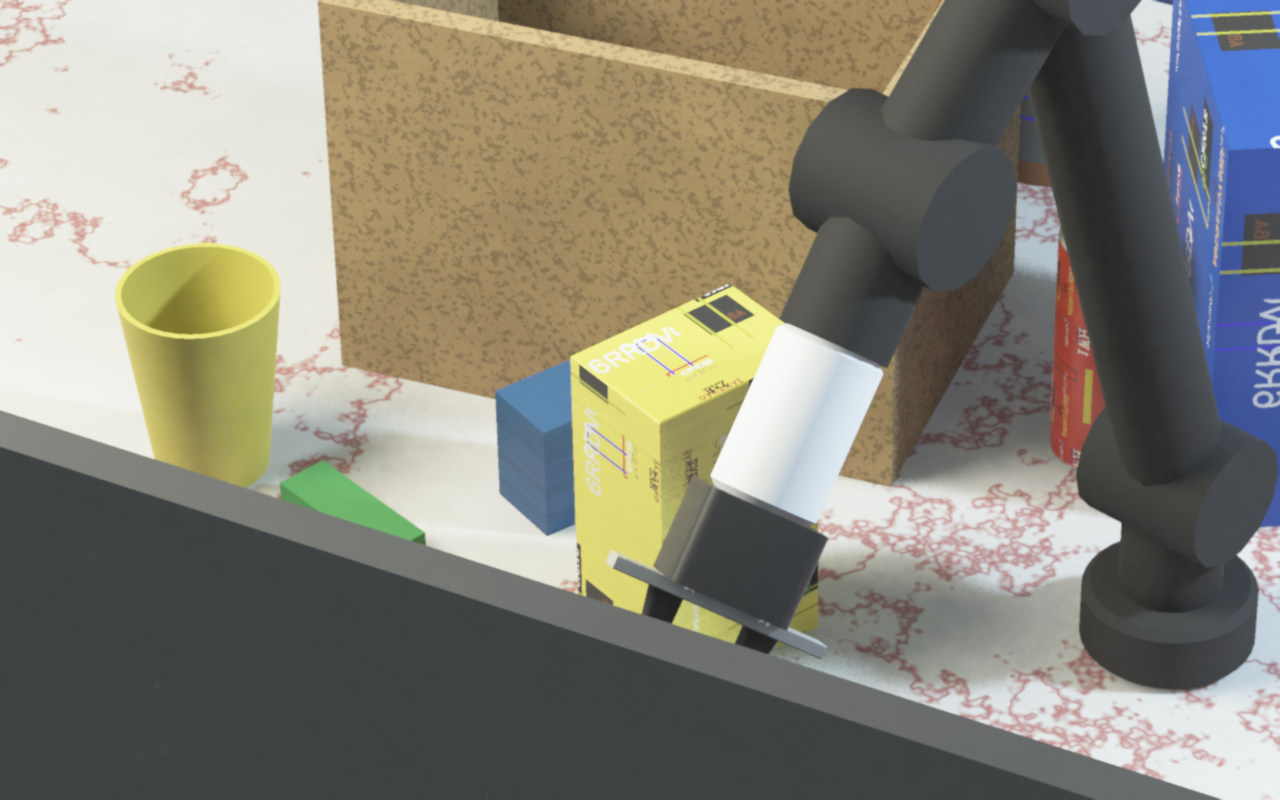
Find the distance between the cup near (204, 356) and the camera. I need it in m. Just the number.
2.29
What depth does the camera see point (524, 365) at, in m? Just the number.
2.40
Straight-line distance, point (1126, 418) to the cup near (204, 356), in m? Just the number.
0.46
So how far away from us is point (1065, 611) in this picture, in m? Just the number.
2.27
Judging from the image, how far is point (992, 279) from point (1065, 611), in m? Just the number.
0.25
